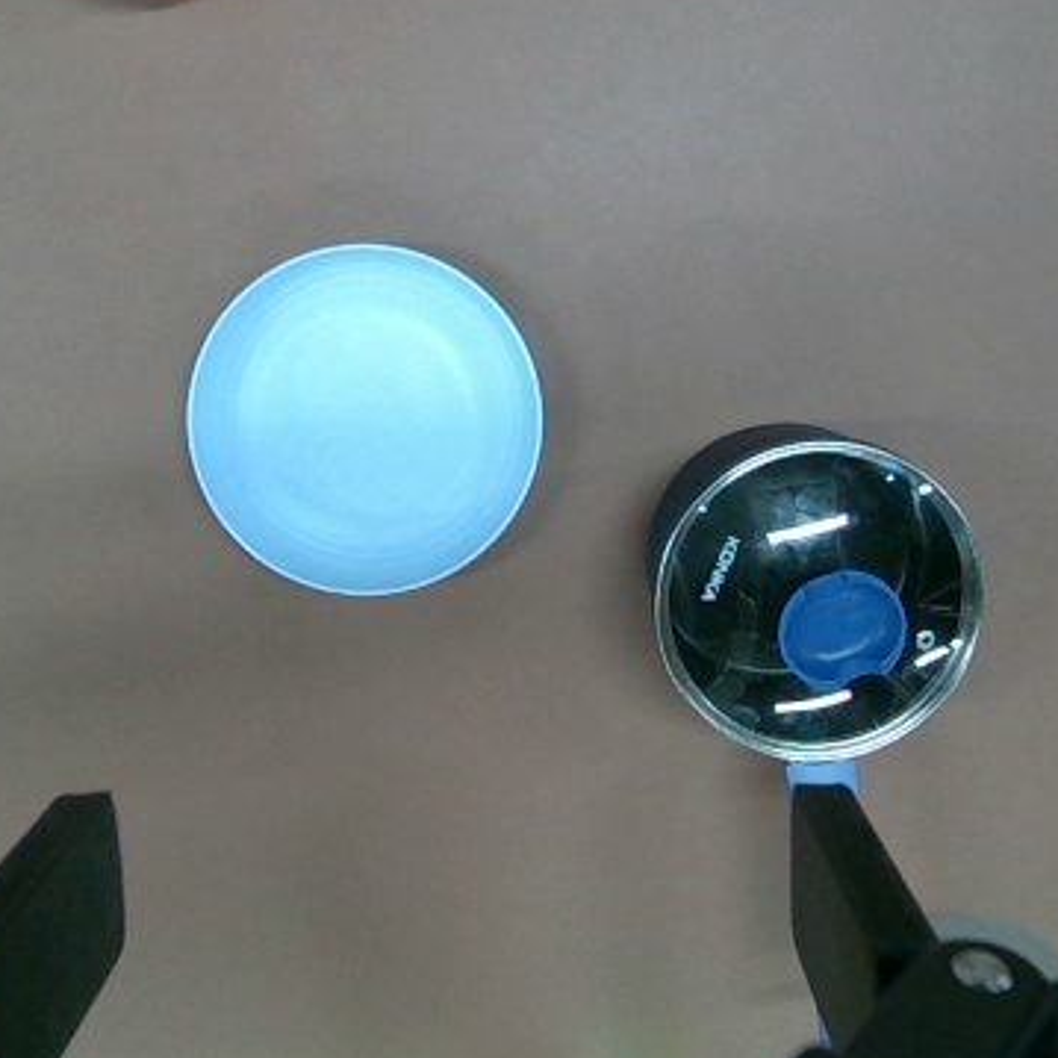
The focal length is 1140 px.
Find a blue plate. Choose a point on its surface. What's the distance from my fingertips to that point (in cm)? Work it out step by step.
Where the fingertips would meet: pixel (457, 808), depth: about 16.4 cm
Blue plate: pixel (363, 417), depth: about 66.2 cm
Forward = object depth - fingertip depth = 66.2 - 16.4 = 49.8 cm
Right of the fingertips: about -8.7 cm
Down from the fingertips: about -4.6 cm
Distance = sqrt(forward^2 + right^2 + down^2) = sqrt(49.8^2 + (-8.7)^2 + (-4.6)^2) = 50.8 cm
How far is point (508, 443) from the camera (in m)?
0.657
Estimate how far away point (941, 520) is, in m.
0.571
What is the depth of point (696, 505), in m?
0.560
